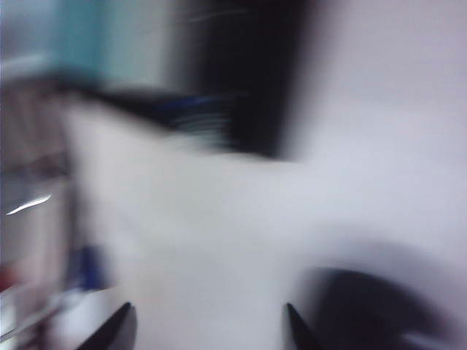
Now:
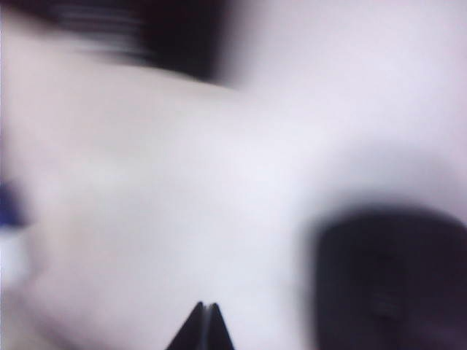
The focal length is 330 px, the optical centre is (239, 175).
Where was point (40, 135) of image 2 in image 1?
[130, 202]
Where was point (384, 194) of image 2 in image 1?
[452, 254]
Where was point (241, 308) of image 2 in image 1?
out of view
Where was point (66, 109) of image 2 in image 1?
[154, 181]
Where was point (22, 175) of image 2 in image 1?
[111, 237]
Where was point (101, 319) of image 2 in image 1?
out of view
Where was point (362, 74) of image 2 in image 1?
[419, 150]
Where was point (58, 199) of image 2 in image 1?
[142, 258]
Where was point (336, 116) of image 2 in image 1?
[398, 184]
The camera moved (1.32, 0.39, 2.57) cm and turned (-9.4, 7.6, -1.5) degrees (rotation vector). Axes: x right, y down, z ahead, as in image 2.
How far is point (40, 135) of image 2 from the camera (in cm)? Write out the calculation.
In image 1: (130, 202)
Lens distortion: small
With the camera's turn undone = (130, 202) rotated by (9.4, -7.6, 1.5) degrees = (79, 144)
Parallax in x = 79 - 40 = 39 px
Pixels from centre = 79 - 239 = -160 px
Depth = (focal length * move right - pixels from centre * move ahead) / parallax = (330 * 1.32 - (-160) * 2.57) / 39 = (435.6 - (-411.2)) / 39 = 846.8 / 39 = 21.7 cm
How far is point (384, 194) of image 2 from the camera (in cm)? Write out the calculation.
In image 1: (452, 254)
Lens distortion: small
With the camera's turn undone = (452, 254) rotated by (9.4, -7.6, 1.5) degrees = (389, 199)
Parallax in x = 389 - 384 = 5 px, too small to triangulate
Estimated depth: about 12.7 cm
